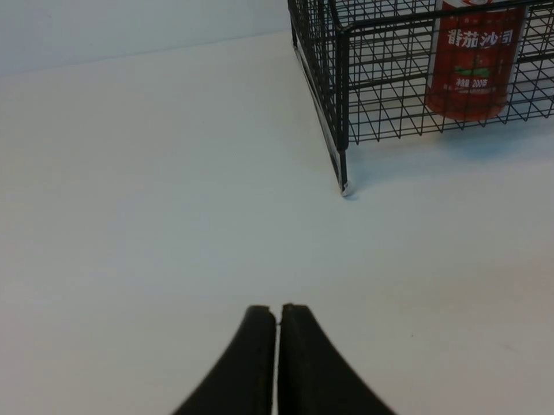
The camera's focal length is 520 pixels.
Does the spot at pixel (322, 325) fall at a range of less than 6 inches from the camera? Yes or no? No.
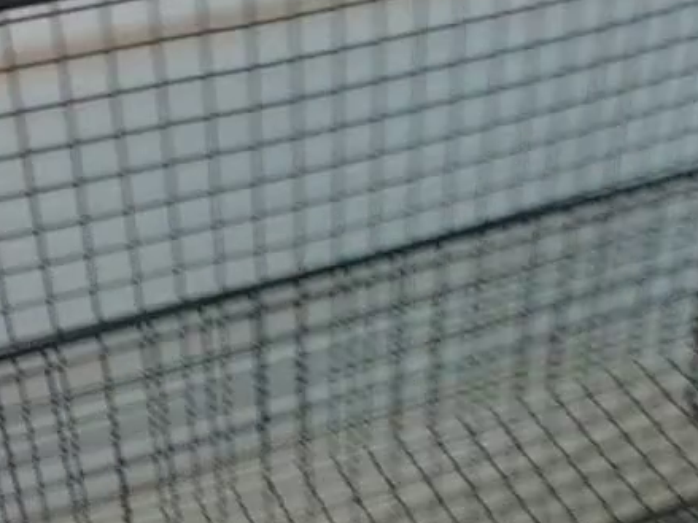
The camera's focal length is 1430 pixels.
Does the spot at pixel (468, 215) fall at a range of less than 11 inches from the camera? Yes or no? No.
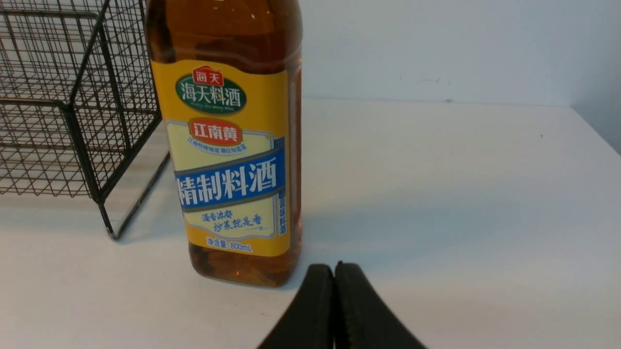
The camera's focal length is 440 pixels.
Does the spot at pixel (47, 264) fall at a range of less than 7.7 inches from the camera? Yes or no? No.
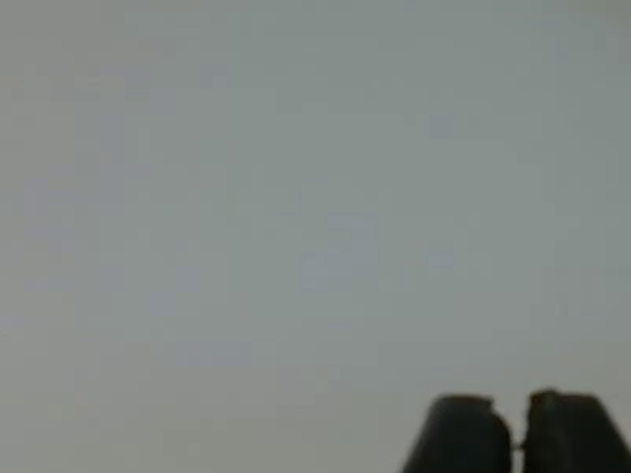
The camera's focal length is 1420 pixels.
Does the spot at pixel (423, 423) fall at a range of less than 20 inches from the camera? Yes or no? Yes.
